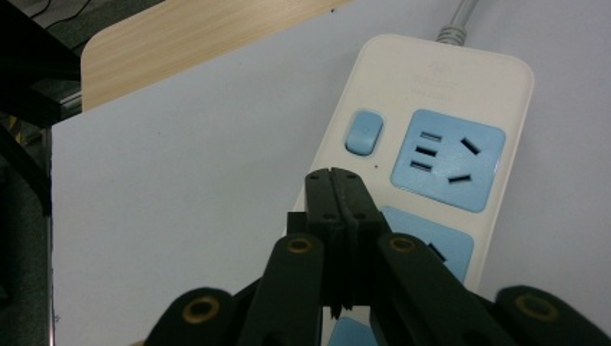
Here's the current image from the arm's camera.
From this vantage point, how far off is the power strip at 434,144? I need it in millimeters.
119 mm
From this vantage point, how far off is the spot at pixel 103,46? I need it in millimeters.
257 mm
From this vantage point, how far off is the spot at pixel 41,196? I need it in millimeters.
1006 mm
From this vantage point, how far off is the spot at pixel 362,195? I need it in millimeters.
86 mm
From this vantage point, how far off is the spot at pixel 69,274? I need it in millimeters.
172 mm
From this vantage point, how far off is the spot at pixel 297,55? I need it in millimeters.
183 mm
